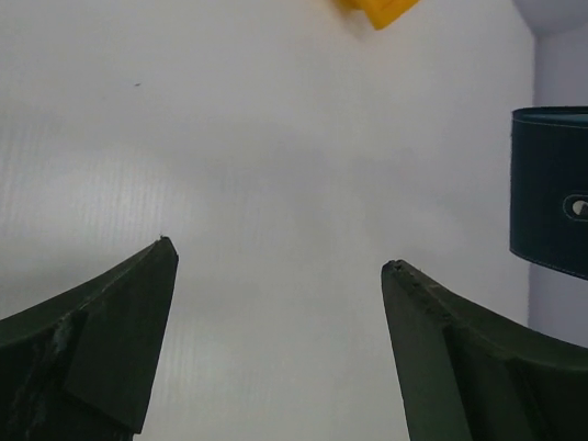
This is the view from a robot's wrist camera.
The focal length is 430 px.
Is the surface at x=500, y=176 set back farther from the camera than the surface at x=370, y=85? Answer: yes
What's the camera depth reading for the surface at x=332, y=376? Answer: Looks like 0.358m.
which one is more distant the surface at x=7, y=199 or the surface at x=572, y=230 Answer: Farther: the surface at x=572, y=230
